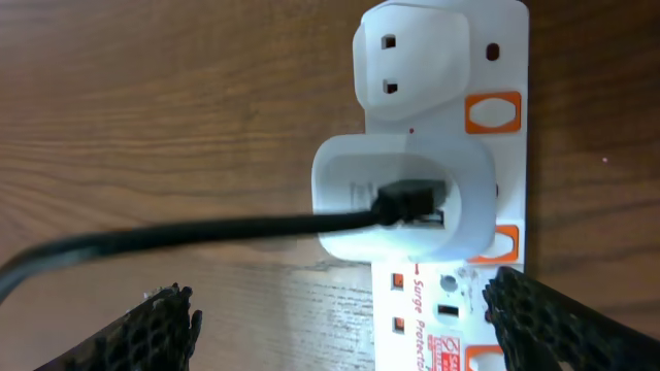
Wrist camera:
[request] How far is the white adapter displaced vertically from the end effector's aim, in the end effector frame? A rough figure will do.
[reply] Looks like 0.02m up.
[request] How far is the socket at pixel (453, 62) displaced vertically from the end effector's aim, in the end effector frame? A rough figure will do.
[reply] Looks like 0.06m up.
[request] How far must you still advance to be level with the socket? A rough figure will do.
[reply] About 0.07m.
